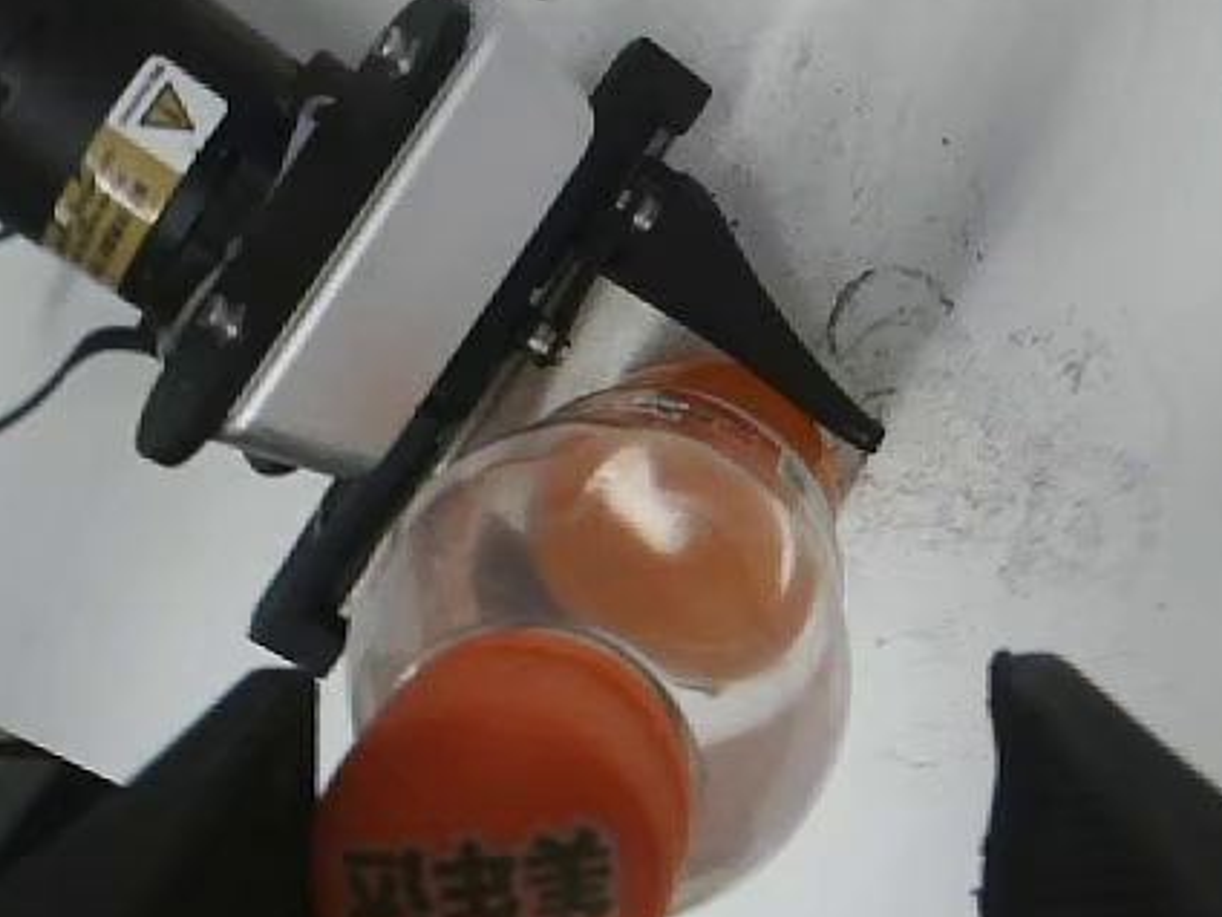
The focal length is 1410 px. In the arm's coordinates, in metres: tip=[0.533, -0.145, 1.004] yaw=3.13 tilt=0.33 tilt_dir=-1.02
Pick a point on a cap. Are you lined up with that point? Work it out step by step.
Cap: at (502, 829)
Spot straight below the gripper: (658, 775)
Gap right in the picture ≈ -0.009 m
Gap up in the picture ≈ 0.002 m
Picture right, in the arm's axes = (cos(yaw), sin(yaw)) = (cos(3.13), sin(3.13)) = (-1.000, 0.012)
Picture up, in the arm's axes = (-sin(yaw), cos(yaw)) = (-0.012, -1.000)
Move = gap right × picture right + gap up × picture up = -0.009 × (-1.000, 0.012) + 0.002 × (-0.012, -1.000) = (0.009, -0.002) m
Goal = tip + move = (0.533, -0.145) + (0.009, -0.002) = (0.542, -0.147) m
Distance to move = √(0.009² + (-0.002)²) = 0.009 m
Lined up (within 0.02 m)? 0.009 < 0.02, so yes
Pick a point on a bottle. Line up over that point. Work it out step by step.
Bottle: at (598, 661)
Spot straight below the gripper: (658, 775)
Gap right in the picture ≈ -0.004 m
Gap up in the picture ≈ 0.011 m
Picture right, in the arm's axes = (cos(yaw), sin(yaw)) = (cos(3.13), sin(3.13)) = (-1.000, 0.012)
Picture up, in the arm's axes = (-sin(yaw), cos(yaw)) = (-0.012, -1.000)
Move = gap right × picture right + gap up × picture up = -0.004 × (-1.000, 0.012) + 0.011 × (-0.012, -1.000) = (0.004, -0.011) m
Goal = tip + move = (0.533, -0.145) + (0.004, -0.011) = (0.537, -0.156) m
Distance to move = √(0.004² + (-0.011)²) = 0.012 m
Already lined up (within 0.02 m)? 0.012 < 0.02, so yes
